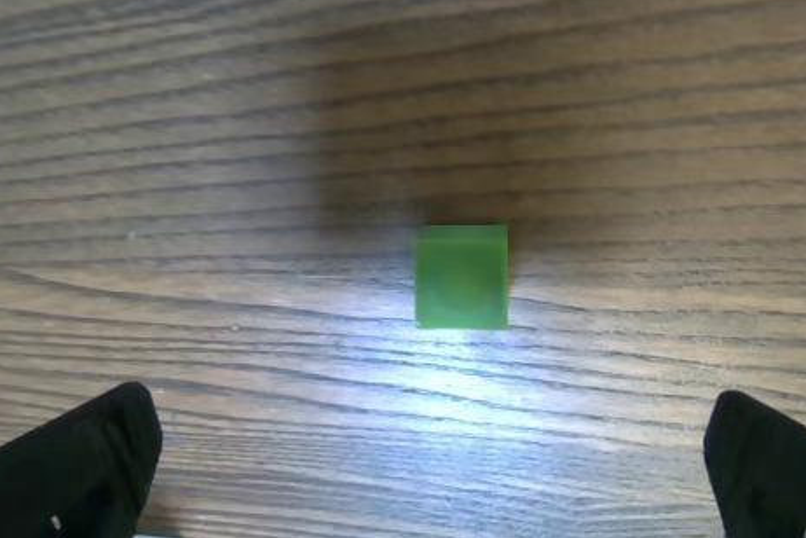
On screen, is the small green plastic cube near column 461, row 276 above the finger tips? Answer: Yes.
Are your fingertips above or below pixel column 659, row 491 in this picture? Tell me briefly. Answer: In the picture, the fingertips are above pixel column 659, row 491.
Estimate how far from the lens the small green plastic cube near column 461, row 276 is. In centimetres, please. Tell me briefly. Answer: It's about 16.0 centimetres away.
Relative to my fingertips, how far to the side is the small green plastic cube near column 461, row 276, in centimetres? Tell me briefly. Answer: From here, 0.8 centimetres to the right.
